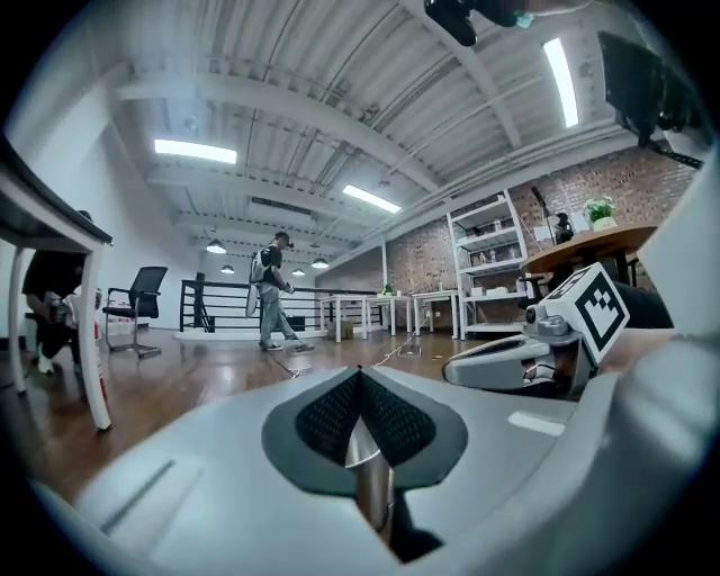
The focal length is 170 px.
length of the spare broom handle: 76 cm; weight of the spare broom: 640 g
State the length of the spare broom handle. The spare broom handle is 76 cm long.
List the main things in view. In view are gripper parts, a patterned marker, people, a black office chair, tables, a white shelving unit, a potted plant, a black railing, a brick wall and ceiling lights.
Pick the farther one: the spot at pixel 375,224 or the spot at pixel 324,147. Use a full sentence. From the camera's viewpoint, the farther of the spot at pixel 375,224 and the spot at pixel 324,147 is the spot at pixel 375,224.
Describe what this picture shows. A wide fisheye view from a gripper looks across a bright room with a wooden floor, where a person in a dark top is walking near a black railing, with furniture along the sides.
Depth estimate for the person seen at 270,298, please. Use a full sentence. The person seen at 270,298 has a depth from the camera of 2.01 metres.
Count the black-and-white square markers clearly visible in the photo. There is one black-and-white square marker clearly visible.
